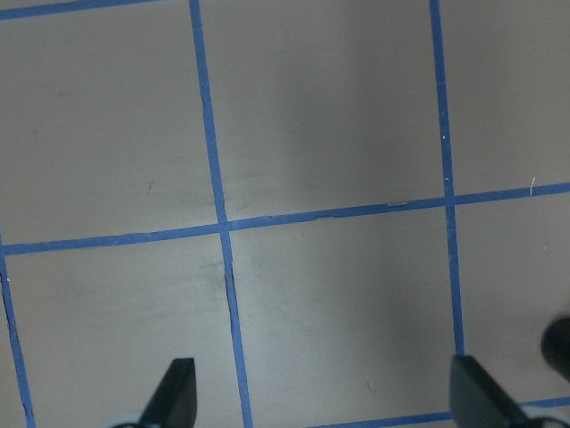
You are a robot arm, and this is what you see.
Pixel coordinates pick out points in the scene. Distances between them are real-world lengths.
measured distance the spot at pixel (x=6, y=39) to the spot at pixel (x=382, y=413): 0.56 m
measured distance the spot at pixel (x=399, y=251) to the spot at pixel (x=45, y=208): 0.38 m
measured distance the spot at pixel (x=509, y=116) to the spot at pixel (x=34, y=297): 0.54 m
